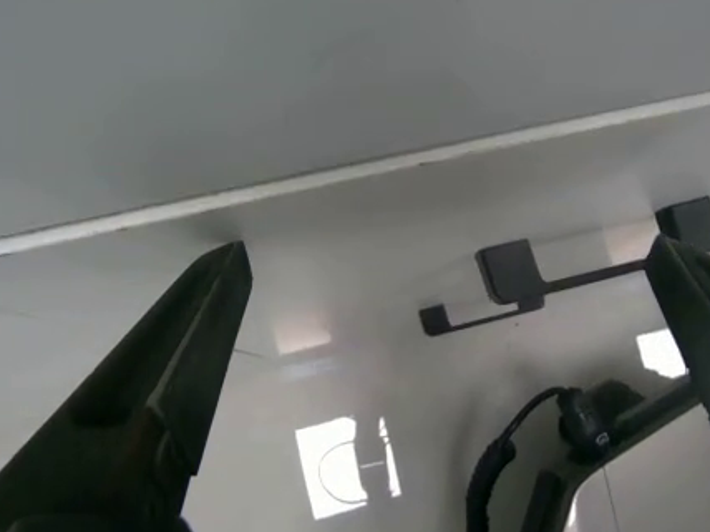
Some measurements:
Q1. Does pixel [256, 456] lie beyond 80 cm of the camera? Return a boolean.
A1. false

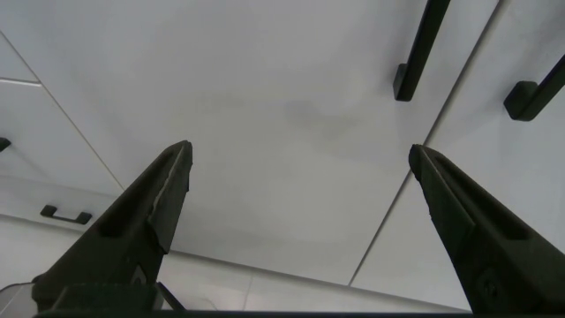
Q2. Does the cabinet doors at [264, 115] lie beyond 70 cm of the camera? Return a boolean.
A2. false

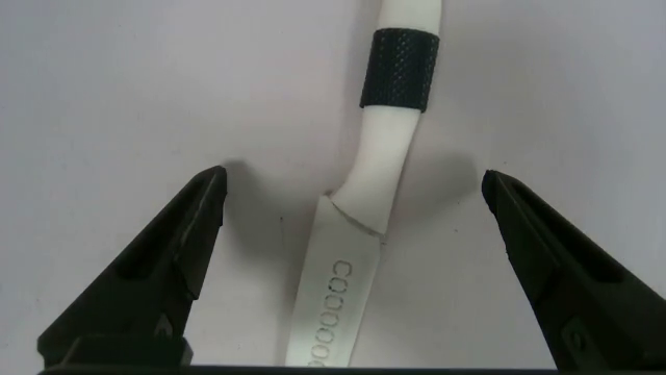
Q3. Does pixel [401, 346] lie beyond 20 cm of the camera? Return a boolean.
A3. false

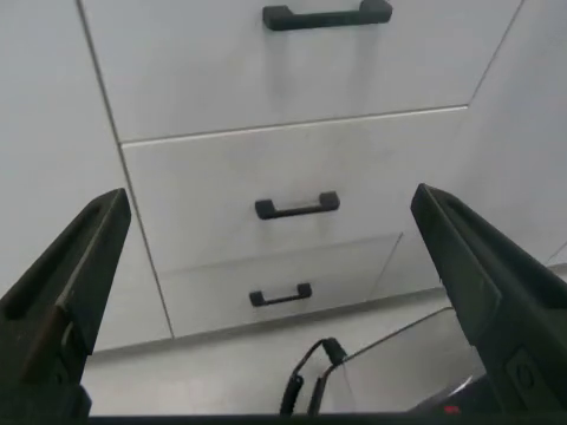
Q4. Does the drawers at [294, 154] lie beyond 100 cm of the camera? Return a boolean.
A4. false

